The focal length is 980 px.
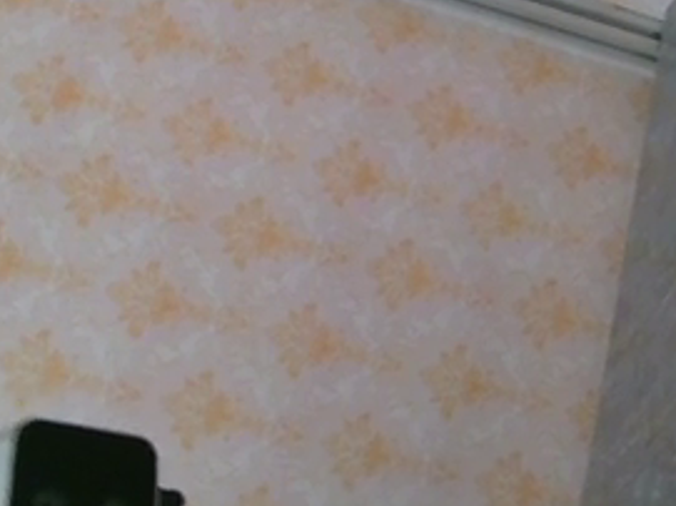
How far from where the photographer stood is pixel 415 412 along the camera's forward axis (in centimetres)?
75.6

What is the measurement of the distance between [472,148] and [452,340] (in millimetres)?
164

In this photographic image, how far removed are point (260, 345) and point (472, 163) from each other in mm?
231

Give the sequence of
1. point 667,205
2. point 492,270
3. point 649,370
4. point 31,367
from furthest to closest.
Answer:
1. point 492,270
2. point 31,367
3. point 667,205
4. point 649,370

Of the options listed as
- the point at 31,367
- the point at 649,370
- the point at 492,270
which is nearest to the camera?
the point at 649,370

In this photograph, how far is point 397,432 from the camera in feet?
2.463

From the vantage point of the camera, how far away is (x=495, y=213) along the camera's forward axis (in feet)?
2.629

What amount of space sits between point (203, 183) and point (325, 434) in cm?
22.0

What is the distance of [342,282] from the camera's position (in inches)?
30.55

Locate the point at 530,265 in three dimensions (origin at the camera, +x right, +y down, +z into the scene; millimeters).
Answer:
(159, 10, 793)

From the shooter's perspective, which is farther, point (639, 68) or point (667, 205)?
point (639, 68)

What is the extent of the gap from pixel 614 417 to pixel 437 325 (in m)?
0.174

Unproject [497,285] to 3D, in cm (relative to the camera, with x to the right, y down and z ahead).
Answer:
(13.0, 2.7, 78.6)

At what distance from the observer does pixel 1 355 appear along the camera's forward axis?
74.1cm

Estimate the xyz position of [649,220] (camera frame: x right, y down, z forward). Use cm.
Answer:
(22.4, -2.3, 68.3)

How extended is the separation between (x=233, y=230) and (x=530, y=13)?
1.025ft

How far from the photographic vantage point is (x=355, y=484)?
73.9cm

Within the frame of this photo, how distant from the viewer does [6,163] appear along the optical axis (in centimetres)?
77.6

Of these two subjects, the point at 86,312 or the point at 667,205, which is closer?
the point at 667,205

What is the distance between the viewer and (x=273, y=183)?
0.791 m

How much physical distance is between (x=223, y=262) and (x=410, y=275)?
147 mm

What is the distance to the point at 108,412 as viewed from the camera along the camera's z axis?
738 millimetres

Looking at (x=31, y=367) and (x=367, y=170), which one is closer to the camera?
(x=31, y=367)
